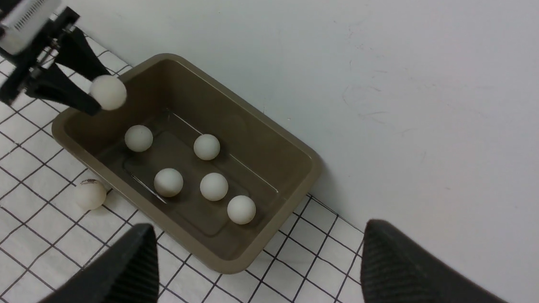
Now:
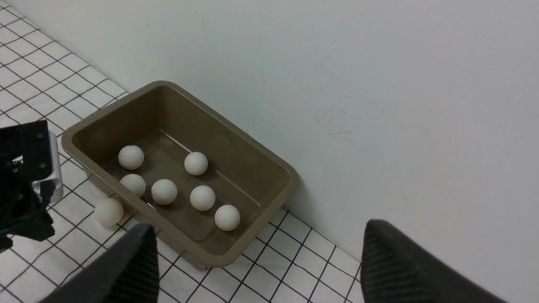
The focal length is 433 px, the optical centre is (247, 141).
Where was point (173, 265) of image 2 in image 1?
[185, 264]
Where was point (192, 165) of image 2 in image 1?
[202, 149]
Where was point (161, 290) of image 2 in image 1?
[169, 291]
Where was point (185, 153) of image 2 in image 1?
[195, 135]
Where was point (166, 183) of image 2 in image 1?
[170, 173]
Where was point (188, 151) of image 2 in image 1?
[198, 133]
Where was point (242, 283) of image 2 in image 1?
[262, 282]
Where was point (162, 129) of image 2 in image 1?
[169, 107]
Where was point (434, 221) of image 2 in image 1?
[482, 214]
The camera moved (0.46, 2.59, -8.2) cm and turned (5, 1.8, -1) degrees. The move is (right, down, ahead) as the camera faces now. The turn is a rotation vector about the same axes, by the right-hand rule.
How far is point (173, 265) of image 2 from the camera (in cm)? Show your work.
Same point in image 1: (185, 264)
Lens distortion: small
With the camera's turn undone = (185, 264) rotated by (-5, -1.8, 1) degrees = (166, 305)
Disparity in y = 305 − 265 = 40 px
Pixels from centre = 305 − 141 = 164 px
Depth = (focal length × move down − pixels from centre × move ahead) ÷ disparity = (433 × 2.59 − 164 × (-8.2)) ÷ 40 = (1121.47 − (-1344.8)) ÷ 40 = 2466.27 ÷ 40 = 61.7 cm
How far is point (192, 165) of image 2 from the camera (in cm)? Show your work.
Same point in image 1: (202, 149)
Lens distortion: small
With the camera's turn undone = (202, 149) rotated by (-5, -1.8, 1) degrees = (187, 186)
Disparity in y = 186 − 165 = 21 px
Pixels from centre = 186 − 141 = 45 px
Depth = (focal length × move down − pixels from centre × move ahead) ÷ disparity = (433 × 2.59 − 45 × (-8.2)) ÷ 21 = (1121.47 − (-369)) ÷ 21 = 1490.47 ÷ 21 = 71.0 cm
